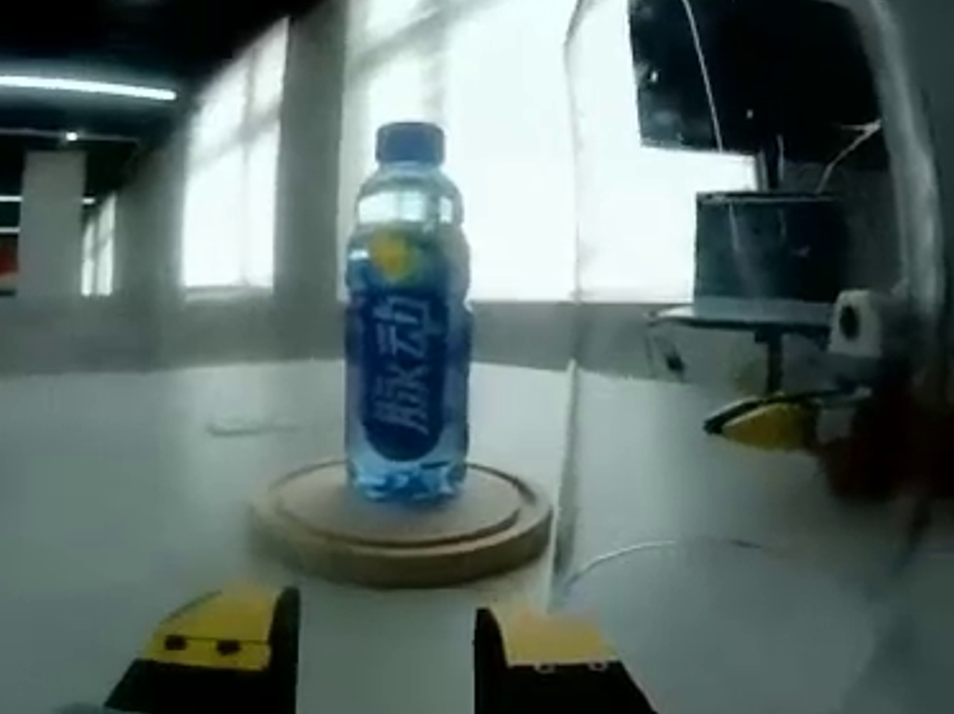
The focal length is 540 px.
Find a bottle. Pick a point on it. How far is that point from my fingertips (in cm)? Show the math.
Where the fingertips would meet: at (402, 580), depth ≈ 12.4 cm
Bottle: at (409, 322), depth ≈ 28.2 cm
Forward = object depth − fingertip depth = 28.2 − 12.4 = 15.8 cm
Right of the fingertips ≈ 0.1 cm
Down from the fingertips ≈ -7.6 cm
Straight-line distance = √(forward² + right² + down²) = √(15.8² + 0.1² + (-7.6)²) = 17.5 cm
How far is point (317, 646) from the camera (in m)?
0.19
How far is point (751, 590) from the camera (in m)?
0.21
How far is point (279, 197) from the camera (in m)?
2.72
